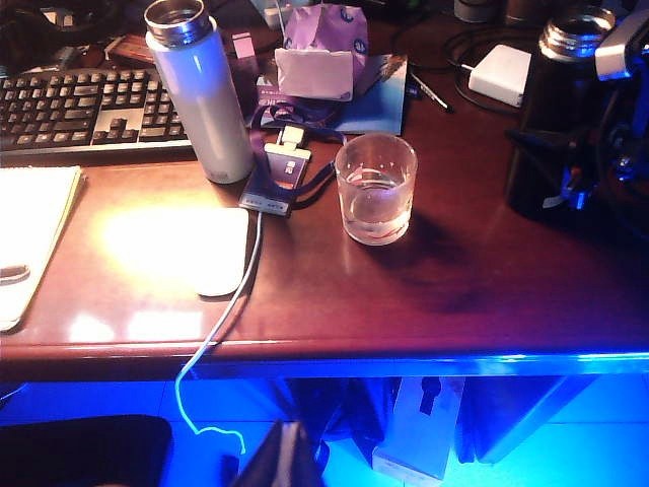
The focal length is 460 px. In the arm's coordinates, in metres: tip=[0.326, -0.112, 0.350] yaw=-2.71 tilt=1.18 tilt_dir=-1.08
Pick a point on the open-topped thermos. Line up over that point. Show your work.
Open-topped thermos: at (554, 89)
Where the gripper would land: below the picture
Gap right in the picture: about 0.166 m
Gap up in the picture: about 0.308 m
Picture right, in the arm's axes = (cos(yaw), sin(yaw)) = (cos(-2.71), sin(-2.71)) = (-0.908, -0.418)
Picture up, in the arm's axes = (-sin(yaw), cos(yaw)) = (0.418, -0.908)
Move = gap right * picture right + gap up * picture up = 0.166 * (-0.908, -0.418) + 0.308 * (0.418, -0.908) = (-0.022, -0.349) m
Target = tip + move = (0.326, -0.112) + (-0.022, -0.349) = (0.304, -0.461) m
Distance to move = sqrt((-0.022)^2 + (-0.349)^2) = 0.350 m
Lined up to begin with (within 0.02 m)? 0.350 >= 0.02, so no
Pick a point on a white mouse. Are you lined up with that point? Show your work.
White mouse: at (221, 263)
Where the gripper would land: below the picture
Gap right in the picture: about -0.150 m
Gap up in the picture: about 0.254 m
Picture right, in the arm's axes = (cos(yaw), sin(yaw)) = (cos(-2.71), sin(-2.71)) = (-0.908, -0.418)
Picture up, in the arm's axes = (-sin(yaw), cos(yaw)) = (0.418, -0.908)
Move = gap right * picture right + gap up * picture up = -0.150 * (-0.908, -0.418) + 0.254 * (0.418, -0.908) = (0.242, -0.168) m
Target = tip + move = (0.326, -0.112) + (0.242, -0.168) = (0.568, -0.280) m
Distance to move = sqrt(0.242^2 + (-0.168)^2) = 0.295 m
Lined up (within 0.02 m)? 0.295 >= 0.02, so no
